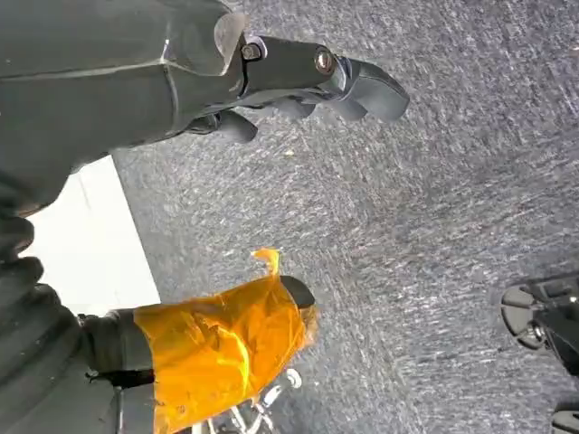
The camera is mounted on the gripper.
Guess how far the carpet at (x=461, y=182) is from the lens. No need to be exact.
Looks like 56 cm.
How long would a straight line from pixel (x=467, y=127) to pixel (x=363, y=351) be? No need to be exact.
Roughly 45 cm.
Checking: how far is pixel (x=545, y=411) from my camera right now? No need to be exact.
Close to 53 cm.
How much distance separates the camera from pixel (x=485, y=316)? No need to be exact.
Roughly 56 cm.
Pixel (x=457, y=367) to the carpet at (x=461, y=182), how far? No need to be exact.
Straight line: 30 cm.
How far from the camera would you say pixel (x=510, y=88) is? No need to be exact.
About 49 cm from the camera.
Can you measure pixel (x=510, y=88) to pixel (x=552, y=111)? No need to be exact.
I get 6 cm.
